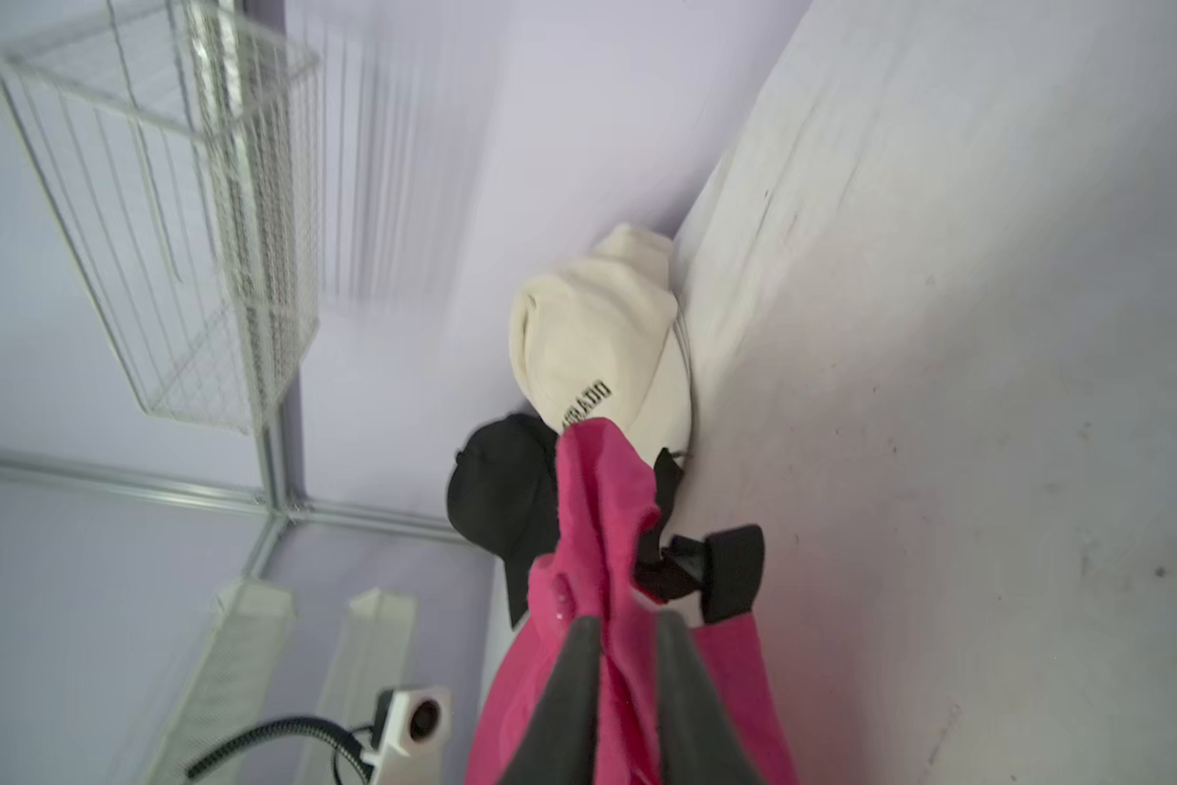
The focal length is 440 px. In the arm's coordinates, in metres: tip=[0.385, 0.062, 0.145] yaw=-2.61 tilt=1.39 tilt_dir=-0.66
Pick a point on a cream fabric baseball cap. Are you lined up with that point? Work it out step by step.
Cream fabric baseball cap: at (593, 340)
Spot straight below the gripper: (998, 685)
Offset right in the picture ≈ -0.144 m
Offset up in the picture ≈ 0.231 m
Picture right, in the arm's axes = (cos(yaw), sin(yaw)) = (cos(-2.61), sin(-2.61)) = (-0.862, -0.507)
Picture up, in the arm's axes = (-sin(yaw), cos(yaw)) = (0.507, -0.862)
Move = offset right × picture right + offset up × picture up = -0.144 × (-0.862, -0.507) + 0.231 × (0.507, -0.862) = (0.241, -0.126) m
Goal = tip + move = (0.385, 0.062) + (0.241, -0.126) = (0.626, -0.064) m
Length of the move = √(0.241² + (-0.126)²) = 0.272 m
Lined up (within 0.02 m)? 0.272 ≥ 0.02, so no
